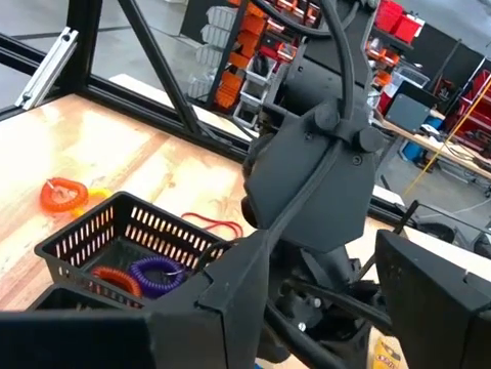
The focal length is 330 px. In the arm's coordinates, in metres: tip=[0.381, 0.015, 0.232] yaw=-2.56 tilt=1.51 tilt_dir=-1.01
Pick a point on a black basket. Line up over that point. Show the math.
Black basket: at (127, 231)
Where the gripper would land: below the image
Gap right in the image ≈ -0.120 m
Gap up in the image ≈ 0.219 m
Image right, in the arm's axes = (cos(yaw), sin(yaw)) = (cos(-2.56), sin(-2.56)) = (-0.836, -0.549)
Image up, in the arm's axes = (-sin(yaw), cos(yaw)) = (0.549, -0.836)
Move = gap right * image right + gap up * image up = -0.120 * (-0.836, -0.549) + 0.219 * (0.549, -0.836) = (0.221, -0.117) m
Target = tip + move = (0.381, 0.015) + (0.221, -0.117) = (0.602, -0.102) m
Length of the move = sqrt(0.221^2 + (-0.117)^2) = 0.250 m
Lined up to begin with (within 0.02 m)? 0.250 >= 0.02, so no
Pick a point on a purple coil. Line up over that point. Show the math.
Purple coil: at (161, 264)
Where the gripper would land: below the image
Gap right in the image ≈ -0.071 m
Gap up in the image ≈ 0.195 m
Image right, in the arm's axes = (cos(yaw), sin(yaw)) = (cos(-2.56), sin(-2.56)) = (-0.836, -0.549)
Image up, in the arm's axes = (-sin(yaw), cos(yaw)) = (0.549, -0.836)
Move = gap right * image right + gap up * image up = -0.071 * (-0.836, -0.549) + 0.195 * (0.549, -0.836) = (0.166, -0.124) m
Target = tip + move = (0.381, 0.015) + (0.166, -0.124) = (0.547, -0.109) m
Length of the move = sqrt(0.166^2 + (-0.124)^2) = 0.207 m
Lined up to begin with (within 0.02 m)? 0.207 >= 0.02, so no
